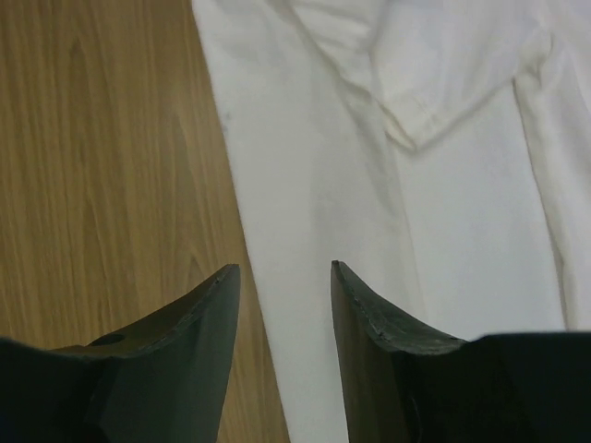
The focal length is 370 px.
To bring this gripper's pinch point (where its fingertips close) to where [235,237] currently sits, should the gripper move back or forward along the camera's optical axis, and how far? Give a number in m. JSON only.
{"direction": "forward", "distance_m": 0.100}

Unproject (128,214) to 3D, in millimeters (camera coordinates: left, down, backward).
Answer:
(119, -7, -257)

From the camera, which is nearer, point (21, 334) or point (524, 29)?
point (524, 29)

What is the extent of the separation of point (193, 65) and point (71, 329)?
8.25 inches

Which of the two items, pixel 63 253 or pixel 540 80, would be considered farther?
pixel 63 253

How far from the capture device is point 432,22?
0.225m

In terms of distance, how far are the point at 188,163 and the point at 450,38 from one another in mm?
187

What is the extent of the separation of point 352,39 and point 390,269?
5.85 inches

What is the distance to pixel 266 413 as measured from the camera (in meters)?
0.250

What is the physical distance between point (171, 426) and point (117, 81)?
0.254 meters

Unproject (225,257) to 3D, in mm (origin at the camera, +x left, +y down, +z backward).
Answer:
(49, 23, -251)

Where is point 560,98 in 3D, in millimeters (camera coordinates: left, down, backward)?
(-157, -75, -215)

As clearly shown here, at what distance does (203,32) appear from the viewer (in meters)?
0.246

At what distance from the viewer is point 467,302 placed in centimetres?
23.2

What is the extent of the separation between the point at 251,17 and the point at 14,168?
0.205 metres

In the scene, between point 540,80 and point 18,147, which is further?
point 18,147

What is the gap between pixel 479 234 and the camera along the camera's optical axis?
0.230 meters

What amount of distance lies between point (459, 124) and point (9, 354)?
24.3 cm

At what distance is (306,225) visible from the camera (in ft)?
0.794

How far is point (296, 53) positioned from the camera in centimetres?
23.9

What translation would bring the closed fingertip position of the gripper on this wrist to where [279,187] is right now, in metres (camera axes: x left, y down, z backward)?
(0.007, -0.043, -0.094)

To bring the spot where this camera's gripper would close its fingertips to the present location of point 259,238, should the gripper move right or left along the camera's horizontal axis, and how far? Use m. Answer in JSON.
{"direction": "left", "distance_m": 0.021}

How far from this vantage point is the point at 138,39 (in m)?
0.253

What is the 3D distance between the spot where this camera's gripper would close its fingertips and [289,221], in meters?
0.096

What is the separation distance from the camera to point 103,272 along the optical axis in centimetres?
26.0
